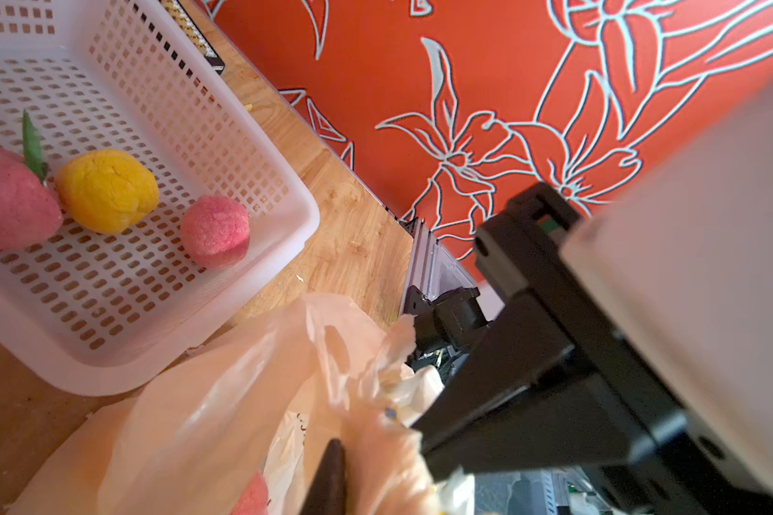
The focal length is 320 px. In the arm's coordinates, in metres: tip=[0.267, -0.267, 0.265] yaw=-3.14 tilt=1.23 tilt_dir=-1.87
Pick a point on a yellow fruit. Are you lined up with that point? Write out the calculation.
Yellow fruit: pixel (106, 189)
Where the gripper would land, going straight down: (360, 455)
Error right in the picture ≈ -0.120 m
Error up in the picture ≈ 0.187 m
Picture right, in the arm's axes = (cos(yaw), sin(yaw)) = (cos(-3.14), sin(-3.14)) = (-1.000, -0.002)
Picture up, in the arm's axes = (-sin(yaw), cos(yaw)) = (0.002, -1.000)
Move = error right × picture right + error up × picture up = -0.120 × (-1.000, -0.002) + 0.187 × (0.002, -1.000) = (0.120, -0.187) m
New position = tip + move = (0.267, -0.267) + (0.120, -0.187) = (0.387, -0.454) m
Length of the move = √(0.120² + (-0.187)²) = 0.222 m
Lined up (within 0.02 m)? 0.222 ≥ 0.02, so no
